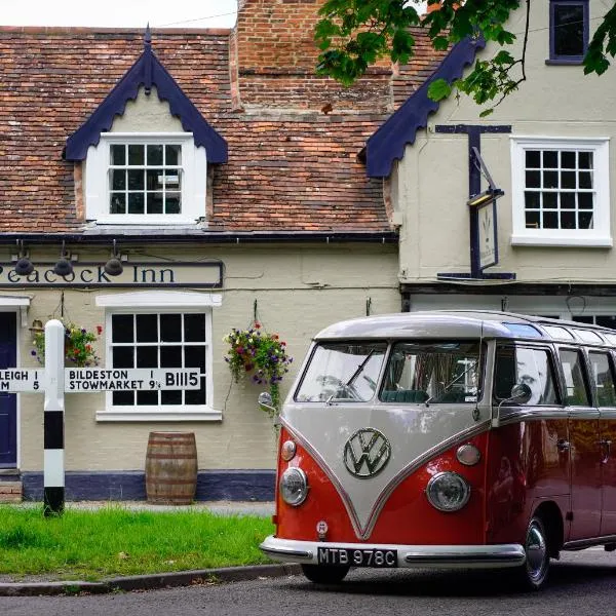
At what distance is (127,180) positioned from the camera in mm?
21469

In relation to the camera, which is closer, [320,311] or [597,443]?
[597,443]

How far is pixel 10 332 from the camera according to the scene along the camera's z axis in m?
21.0

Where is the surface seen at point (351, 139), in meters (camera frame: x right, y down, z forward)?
(0.69, -2.66, 22.83)

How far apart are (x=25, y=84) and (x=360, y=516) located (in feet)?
44.4

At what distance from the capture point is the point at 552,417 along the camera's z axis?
39.8ft

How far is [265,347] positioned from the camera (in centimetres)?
2067

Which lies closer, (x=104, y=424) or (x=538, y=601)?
(x=538, y=601)

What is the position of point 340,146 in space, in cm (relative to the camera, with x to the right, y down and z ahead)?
(51, -254, 2270)

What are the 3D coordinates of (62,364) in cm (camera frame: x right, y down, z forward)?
(-245, 57, 1443)

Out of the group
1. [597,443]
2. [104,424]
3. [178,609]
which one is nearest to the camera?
[178,609]

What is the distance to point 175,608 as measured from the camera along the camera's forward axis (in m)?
10.5

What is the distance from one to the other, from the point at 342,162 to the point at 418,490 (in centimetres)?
1175

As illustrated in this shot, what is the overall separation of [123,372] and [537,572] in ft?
15.0

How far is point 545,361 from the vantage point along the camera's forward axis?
1236cm

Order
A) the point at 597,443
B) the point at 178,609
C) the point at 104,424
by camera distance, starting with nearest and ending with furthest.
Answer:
the point at 178,609
the point at 597,443
the point at 104,424

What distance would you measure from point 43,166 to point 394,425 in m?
11.7

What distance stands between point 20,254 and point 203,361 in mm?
3069

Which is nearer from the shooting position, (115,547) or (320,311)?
(115,547)

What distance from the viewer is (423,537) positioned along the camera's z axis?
11219mm

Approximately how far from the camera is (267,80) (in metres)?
23.7

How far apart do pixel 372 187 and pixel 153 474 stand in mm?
5559

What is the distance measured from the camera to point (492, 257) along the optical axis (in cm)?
2061
